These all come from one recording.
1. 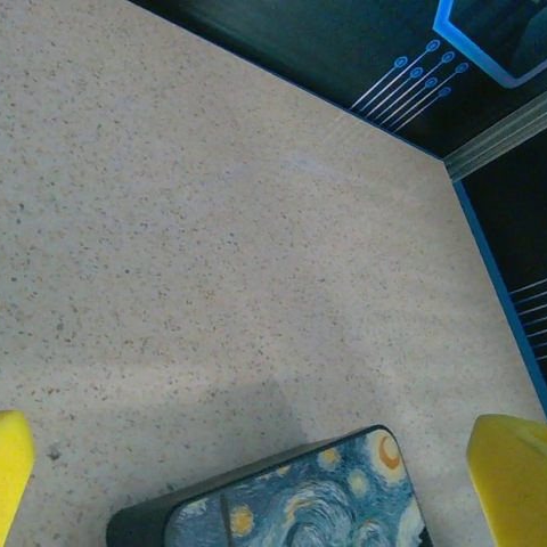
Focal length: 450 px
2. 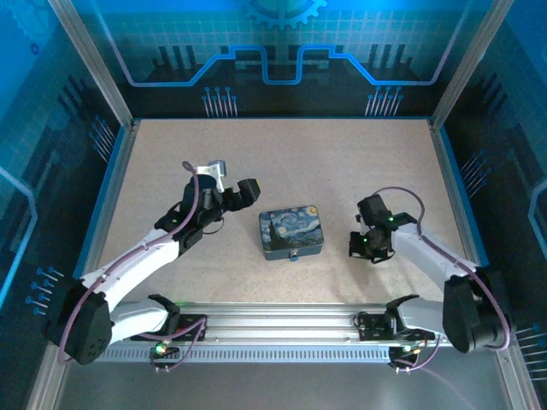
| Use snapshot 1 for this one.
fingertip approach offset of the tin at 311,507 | 3 inches |
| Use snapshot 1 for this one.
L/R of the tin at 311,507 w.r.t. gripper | right |
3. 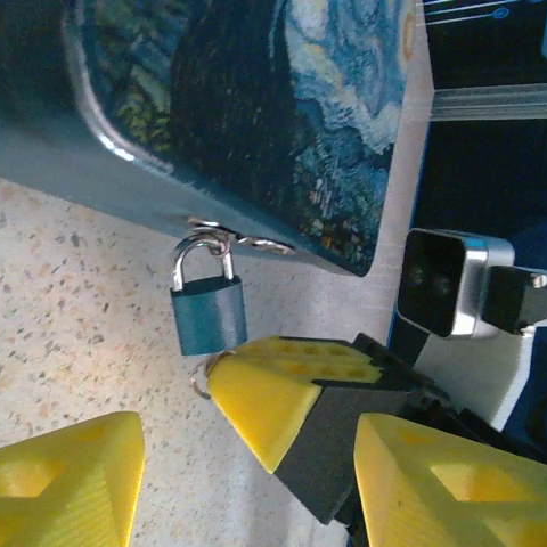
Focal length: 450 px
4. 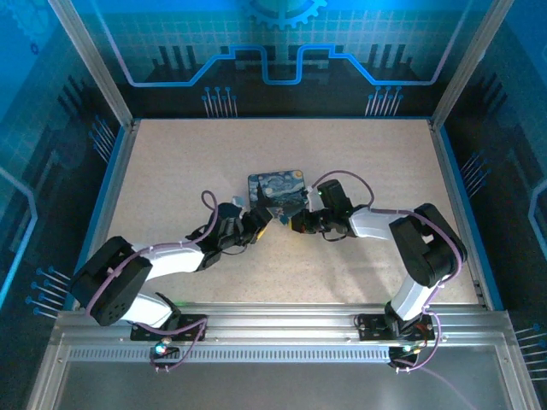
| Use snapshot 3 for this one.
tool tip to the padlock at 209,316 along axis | 2 inches |
